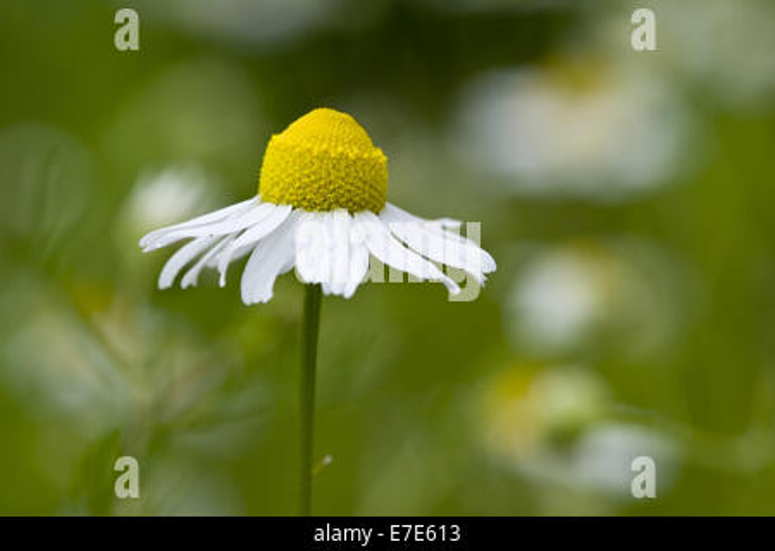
Q1. Camera-to-yellow pollen dome range?
1: 10 centimeters
2: 31 centimeters
3: 17 centimeters
A1. 1: 10 centimeters

Q2. Camera-to-white daisy flower at (319, 219) range?
1: 18 centimeters
2: 5 centimeters
3: 35 centimeters
4: 10 centimeters
A2. 4: 10 centimeters

Q3. Camera-to-drooping petal at (217, 226) range?
1: 17 centimeters
2: 30 centimeters
3: 10 centimeters
4: 5 centimeters
A3. 3: 10 centimeters

Q4. Camera-to-flower stem at (309, 391) range?
1: 18 centimeters
2: 9 centimeters
3: 4 centimeters
A4. 2: 9 centimeters

Q5. I'd like the real length of the white daisy flower at (319, 219), please. No need to be exact.
A5. 2 centimeters

